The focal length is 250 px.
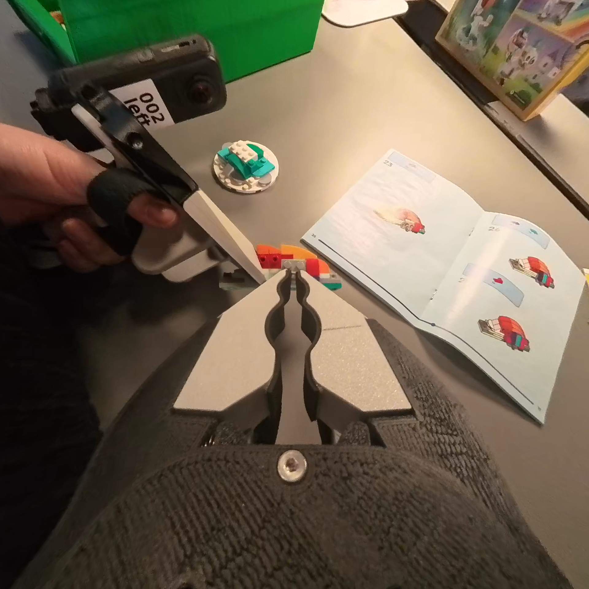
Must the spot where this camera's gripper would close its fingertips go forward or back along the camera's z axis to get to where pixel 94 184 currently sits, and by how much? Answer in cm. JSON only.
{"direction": "back", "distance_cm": 2.6}

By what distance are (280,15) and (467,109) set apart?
0.266m

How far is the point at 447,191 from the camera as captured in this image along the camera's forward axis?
27.1 centimetres

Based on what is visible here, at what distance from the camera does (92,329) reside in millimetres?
178

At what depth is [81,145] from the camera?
0.584 ft

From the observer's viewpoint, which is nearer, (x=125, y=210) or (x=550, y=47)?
(x=125, y=210)

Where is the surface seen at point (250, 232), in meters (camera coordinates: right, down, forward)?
(-0.040, -0.056, 0.225)

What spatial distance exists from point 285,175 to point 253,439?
0.778ft

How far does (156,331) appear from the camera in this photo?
18.4 centimetres

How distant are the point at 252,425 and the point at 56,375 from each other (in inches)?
4.75

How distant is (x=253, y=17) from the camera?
25.0 centimetres

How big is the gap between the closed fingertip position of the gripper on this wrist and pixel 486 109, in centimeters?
40.9

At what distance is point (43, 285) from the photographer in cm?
18.4

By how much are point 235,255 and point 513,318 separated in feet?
0.793

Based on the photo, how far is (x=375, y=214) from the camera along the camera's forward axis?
0.249m

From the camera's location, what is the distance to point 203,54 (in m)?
0.169

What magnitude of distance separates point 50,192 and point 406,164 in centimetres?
31.1

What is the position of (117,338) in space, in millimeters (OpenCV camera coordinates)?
(-128, 32, 179)

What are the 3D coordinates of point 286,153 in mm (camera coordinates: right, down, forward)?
(-9, -151, 265)

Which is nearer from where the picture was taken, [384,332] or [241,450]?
[241,450]

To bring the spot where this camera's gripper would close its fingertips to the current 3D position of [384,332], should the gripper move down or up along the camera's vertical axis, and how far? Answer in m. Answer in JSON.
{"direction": "down", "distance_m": 0.027}

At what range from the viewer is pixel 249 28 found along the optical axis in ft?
0.840

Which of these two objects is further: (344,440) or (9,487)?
(9,487)

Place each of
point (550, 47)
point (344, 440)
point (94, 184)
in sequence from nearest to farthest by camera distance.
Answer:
point (344, 440) < point (94, 184) < point (550, 47)

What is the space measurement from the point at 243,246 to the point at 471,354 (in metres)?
0.195

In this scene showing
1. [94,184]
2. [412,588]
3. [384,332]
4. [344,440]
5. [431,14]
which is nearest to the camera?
[412,588]

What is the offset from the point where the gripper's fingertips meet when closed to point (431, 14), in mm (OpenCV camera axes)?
(232, -459, 264)
